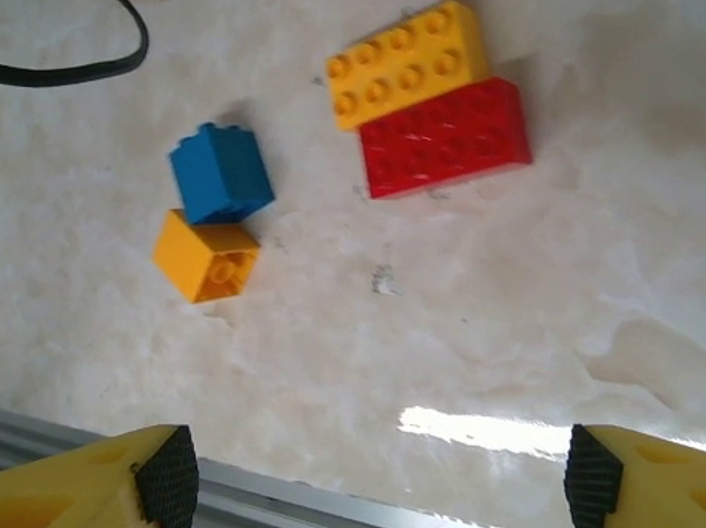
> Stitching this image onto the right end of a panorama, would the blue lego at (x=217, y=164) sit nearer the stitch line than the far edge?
yes
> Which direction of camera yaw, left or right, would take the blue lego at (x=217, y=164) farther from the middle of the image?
right
